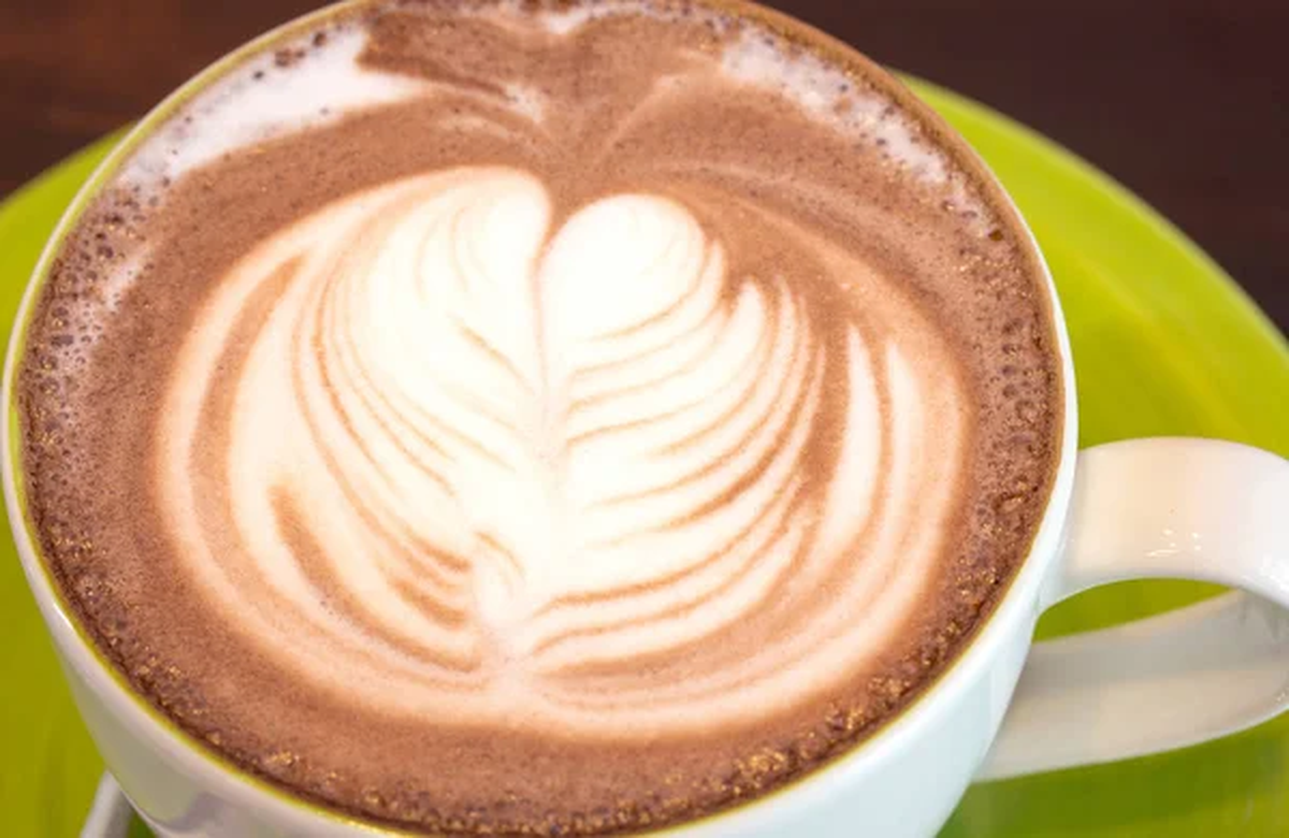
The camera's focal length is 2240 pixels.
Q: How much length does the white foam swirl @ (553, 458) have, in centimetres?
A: 7.0 cm
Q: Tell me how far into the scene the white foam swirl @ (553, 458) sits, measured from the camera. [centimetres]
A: 20.1 cm
